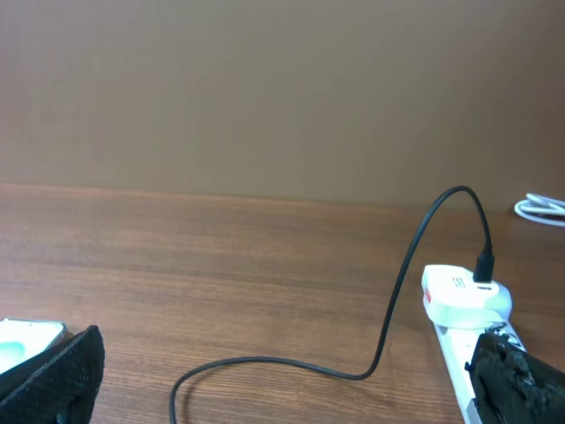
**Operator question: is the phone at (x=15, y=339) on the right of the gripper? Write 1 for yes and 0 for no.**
0

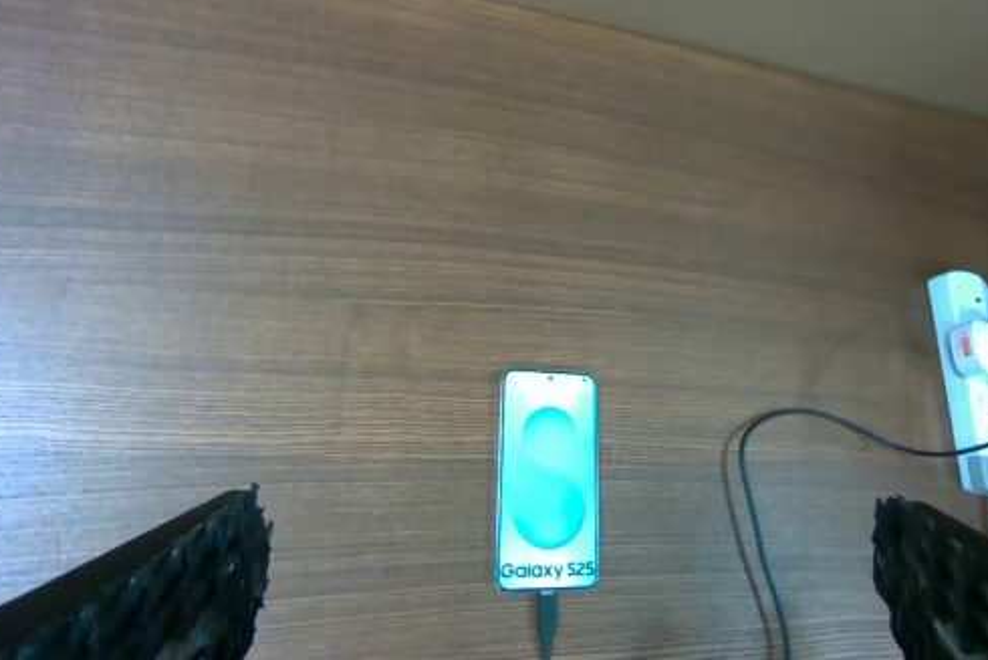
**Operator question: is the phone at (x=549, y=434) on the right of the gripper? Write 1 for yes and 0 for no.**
0

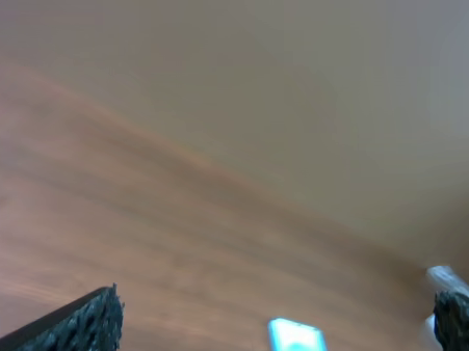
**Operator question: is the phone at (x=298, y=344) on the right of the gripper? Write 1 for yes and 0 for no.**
1

